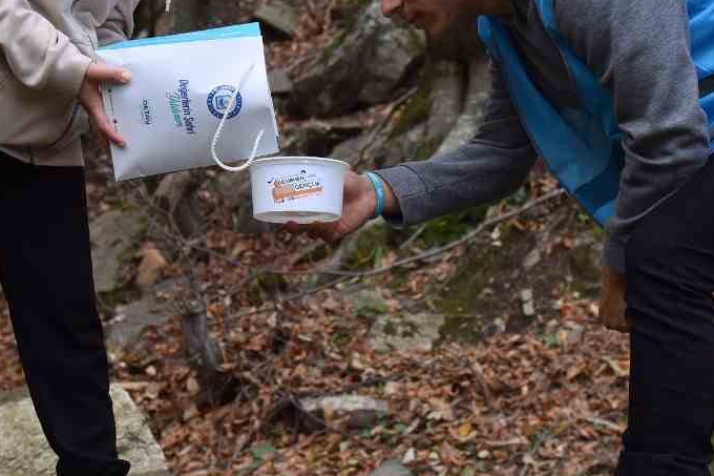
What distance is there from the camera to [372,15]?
8.09m

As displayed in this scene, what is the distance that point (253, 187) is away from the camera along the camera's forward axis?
9.61 feet

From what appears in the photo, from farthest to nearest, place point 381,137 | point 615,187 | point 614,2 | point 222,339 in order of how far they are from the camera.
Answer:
point 381,137 > point 222,339 > point 615,187 > point 614,2

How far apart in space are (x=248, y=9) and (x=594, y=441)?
17.9 feet

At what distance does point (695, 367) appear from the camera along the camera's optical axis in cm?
255

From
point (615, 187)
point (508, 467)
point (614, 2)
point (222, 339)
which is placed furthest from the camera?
point (222, 339)

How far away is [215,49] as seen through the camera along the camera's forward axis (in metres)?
2.81

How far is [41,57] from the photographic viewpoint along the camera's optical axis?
2.74 meters

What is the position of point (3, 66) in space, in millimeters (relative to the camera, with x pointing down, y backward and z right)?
(-410, -2843, -848)

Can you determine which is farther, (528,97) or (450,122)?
(450,122)

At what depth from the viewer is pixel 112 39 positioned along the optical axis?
3218 millimetres

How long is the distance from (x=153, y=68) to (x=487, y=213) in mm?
4246

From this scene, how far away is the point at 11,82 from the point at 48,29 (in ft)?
0.61

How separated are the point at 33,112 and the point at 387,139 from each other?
4.58 meters

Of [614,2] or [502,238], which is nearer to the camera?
[614,2]

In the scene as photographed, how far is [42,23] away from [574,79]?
123 cm

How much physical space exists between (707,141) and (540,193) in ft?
14.4

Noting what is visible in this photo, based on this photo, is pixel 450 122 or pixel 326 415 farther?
pixel 450 122

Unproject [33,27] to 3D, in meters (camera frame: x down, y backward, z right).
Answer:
(-0.49, -2.74, -0.75)

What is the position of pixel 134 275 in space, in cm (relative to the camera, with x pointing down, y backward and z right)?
(23, -755, -139)

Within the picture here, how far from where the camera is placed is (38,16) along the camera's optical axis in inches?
109

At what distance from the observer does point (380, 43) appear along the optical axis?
8.04 meters

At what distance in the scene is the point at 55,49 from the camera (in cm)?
275
